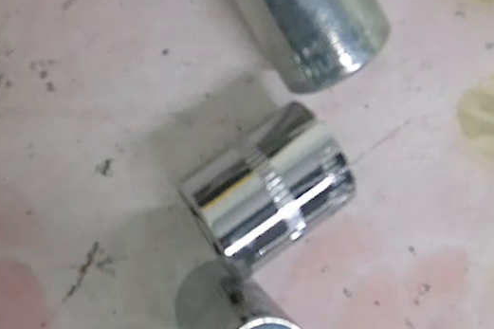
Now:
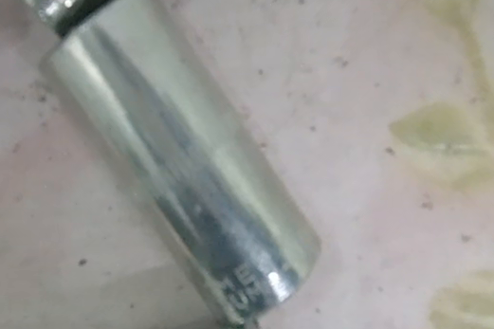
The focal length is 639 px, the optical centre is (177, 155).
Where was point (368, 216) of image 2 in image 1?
[411, 21]
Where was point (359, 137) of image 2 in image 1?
out of view
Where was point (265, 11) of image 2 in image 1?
out of view
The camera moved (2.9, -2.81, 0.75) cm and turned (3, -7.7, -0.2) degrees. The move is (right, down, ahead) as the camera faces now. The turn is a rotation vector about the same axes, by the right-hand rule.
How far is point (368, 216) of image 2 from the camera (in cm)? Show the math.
In image 1: (411, 21)
Lens distortion: small, but non-square pixels can throw off triangulation
Depth by eye: about 11.1 cm
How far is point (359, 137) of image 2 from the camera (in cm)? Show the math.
In image 1: out of view, so can't triangulate
Depth by eye: about 10.9 cm
